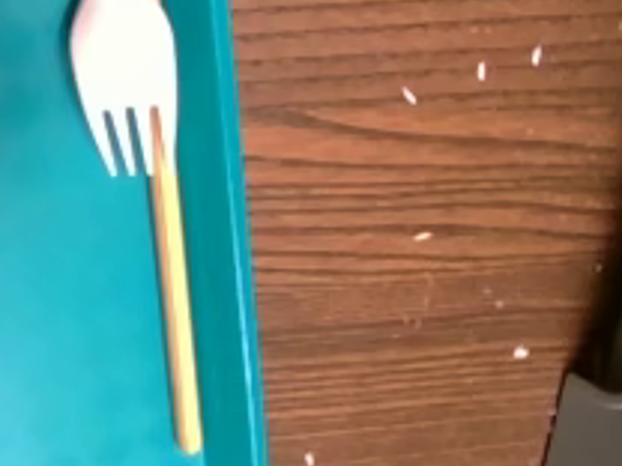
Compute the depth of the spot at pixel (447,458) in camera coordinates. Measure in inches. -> 14.7 inches
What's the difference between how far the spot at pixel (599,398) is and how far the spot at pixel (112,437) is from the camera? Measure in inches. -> 3.0 inches
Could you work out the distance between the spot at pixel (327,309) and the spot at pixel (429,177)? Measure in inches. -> 2.1 inches
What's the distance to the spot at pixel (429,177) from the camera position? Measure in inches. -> 12.4 inches
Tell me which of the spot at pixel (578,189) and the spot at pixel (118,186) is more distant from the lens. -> the spot at pixel (578,189)
